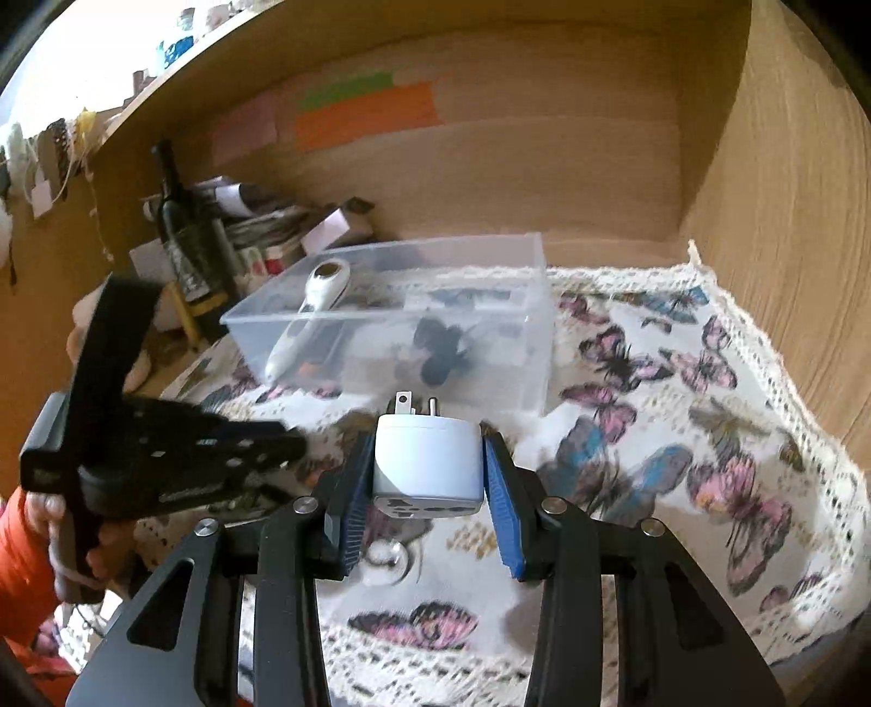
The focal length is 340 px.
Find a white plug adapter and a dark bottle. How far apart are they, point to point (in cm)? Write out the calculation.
White plug adapter: pixel (428, 457), depth ≈ 10.1 cm
Dark bottle: pixel (189, 236), depth ≈ 31.0 cm
Gap in the image plane ≈ 34.0 cm
Depth gap = 31.0 - 10.1 = 20.9 cm
Total distance = √(gap in the image plane² + depth gap²) = √(34.0² + 20.9²) = 39.9 cm
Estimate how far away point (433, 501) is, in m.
0.096
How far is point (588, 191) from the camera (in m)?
0.348
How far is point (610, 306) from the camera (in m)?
0.303
